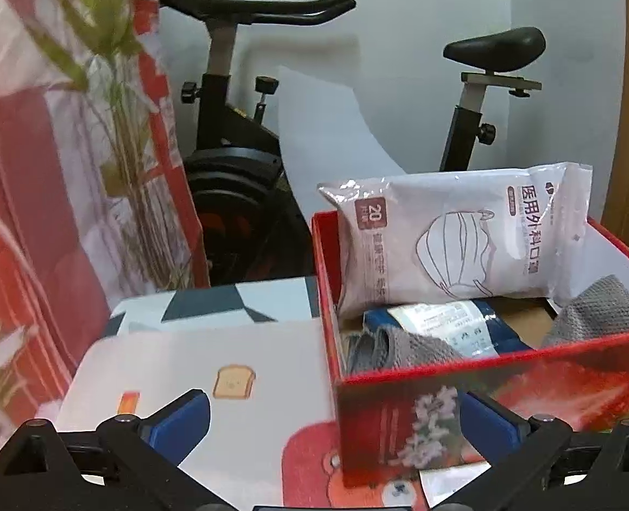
**Say which is nearer to the lens: point (115, 491) or the cartoon-print cloth at (212, 367).**
point (115, 491)

**Going by depth from the camera, is the grey knitted cloth at (597, 313) the nearer one relative to the exercise bike at (255, 121)? True or false?**
true

**Say which is nearer to the lens: the blue packet at (451, 326) or point (179, 33).**
blue packet at (451, 326)

**In three-dimensional space, how far apart are the grey knitted cloth at (597, 313) and the blue packet at (451, 326) (cm)? Digits only.**
14.5

**Estimate the camera's range to the white face-mask pack at (456, 237). I need it in cm. Digits only.**
38.4

